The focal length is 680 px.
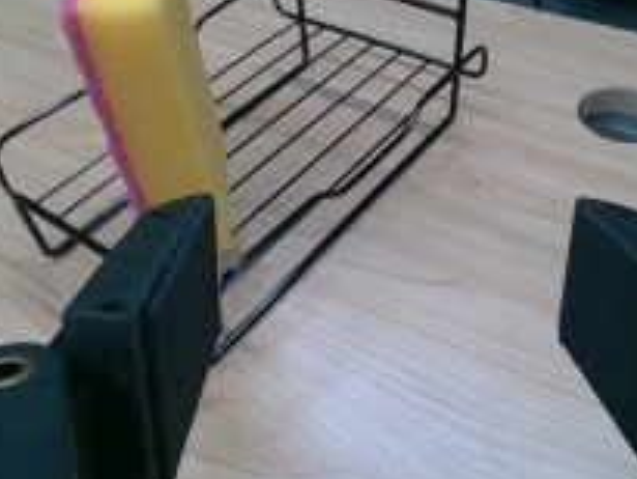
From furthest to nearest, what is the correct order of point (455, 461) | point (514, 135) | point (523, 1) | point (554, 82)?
1. point (523, 1)
2. point (554, 82)
3. point (514, 135)
4. point (455, 461)

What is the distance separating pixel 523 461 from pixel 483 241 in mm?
106

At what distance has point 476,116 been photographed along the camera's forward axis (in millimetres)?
374

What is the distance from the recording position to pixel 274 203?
0.342 meters

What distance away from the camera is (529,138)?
356mm

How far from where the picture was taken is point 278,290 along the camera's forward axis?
298 millimetres

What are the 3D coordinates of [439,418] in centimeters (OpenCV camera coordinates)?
(4.5, 6.6, 25.2)

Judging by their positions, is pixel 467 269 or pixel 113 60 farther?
pixel 467 269

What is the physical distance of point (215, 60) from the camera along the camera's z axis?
1.447 ft

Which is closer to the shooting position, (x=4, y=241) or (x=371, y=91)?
(x=4, y=241)

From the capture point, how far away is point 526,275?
11.58 inches

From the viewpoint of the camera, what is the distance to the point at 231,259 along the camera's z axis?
31.6cm

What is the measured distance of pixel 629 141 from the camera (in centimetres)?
36.5

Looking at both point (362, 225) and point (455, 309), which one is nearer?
point (455, 309)

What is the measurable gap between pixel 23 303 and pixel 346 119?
0.193 metres

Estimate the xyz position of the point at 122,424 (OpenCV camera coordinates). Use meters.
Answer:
(-0.021, 0.020, 0.073)

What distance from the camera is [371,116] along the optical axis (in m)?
0.385

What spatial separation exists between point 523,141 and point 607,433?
16.7 centimetres

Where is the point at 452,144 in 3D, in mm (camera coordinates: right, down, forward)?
(72, -51, 359)

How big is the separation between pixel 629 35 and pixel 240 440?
0.341 metres

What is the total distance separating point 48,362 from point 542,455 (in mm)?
210

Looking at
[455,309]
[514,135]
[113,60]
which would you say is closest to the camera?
[113,60]

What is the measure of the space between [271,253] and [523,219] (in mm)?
120
